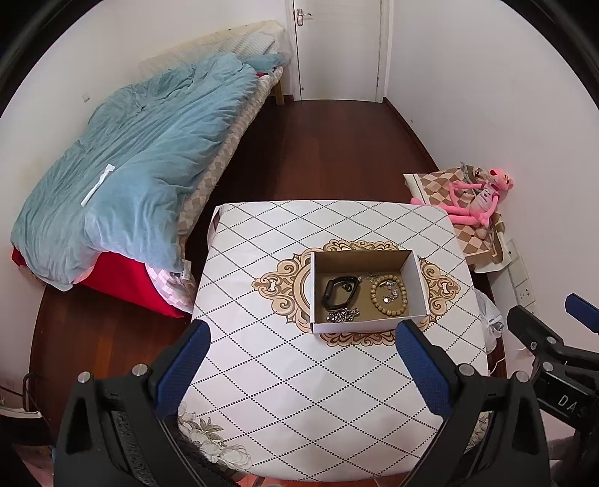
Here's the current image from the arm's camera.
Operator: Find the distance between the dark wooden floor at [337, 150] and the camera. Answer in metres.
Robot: 1.424 m
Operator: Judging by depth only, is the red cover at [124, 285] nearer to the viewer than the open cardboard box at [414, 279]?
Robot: nope
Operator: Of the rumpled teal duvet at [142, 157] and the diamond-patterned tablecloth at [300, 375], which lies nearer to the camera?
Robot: the diamond-patterned tablecloth
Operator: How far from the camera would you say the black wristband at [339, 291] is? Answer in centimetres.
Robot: 40.6 cm
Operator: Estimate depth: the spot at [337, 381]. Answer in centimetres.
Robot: 32.2 cm
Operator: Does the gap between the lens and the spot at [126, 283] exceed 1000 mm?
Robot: nope
